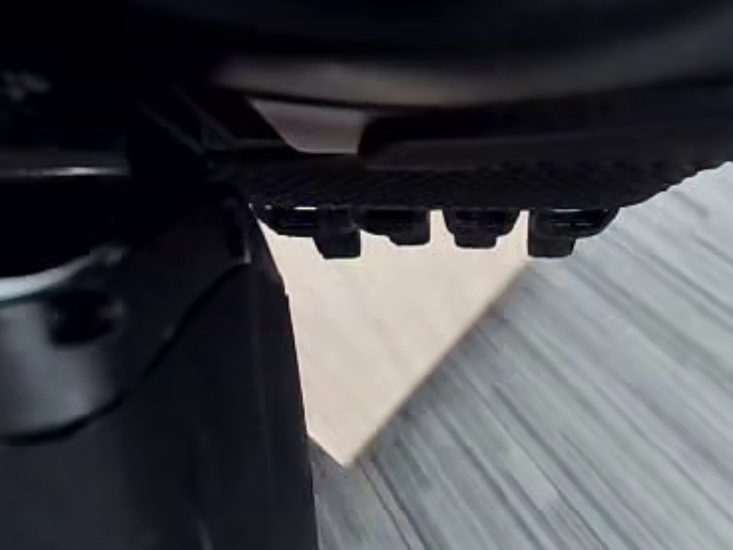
Input: Guess how far the point at (694,224) is from the lens. [metres]
Output: about 0.834 m
Input: Say how much deeper the point at (668,317) sits than the point at (249,68). [metres]
Output: about 0.708 m
Input: How far away from the viewer does the point at (351,543) sit (metres)?
Output: about 0.715 m
Input: Are the camera and the point at (411,475) separated by more than 2 m? Write 1 for yes and 0 for no.
Output: 0
Input: Give the depth of the point at (656,250) relative to the camera. [metres]
Output: about 0.829 m
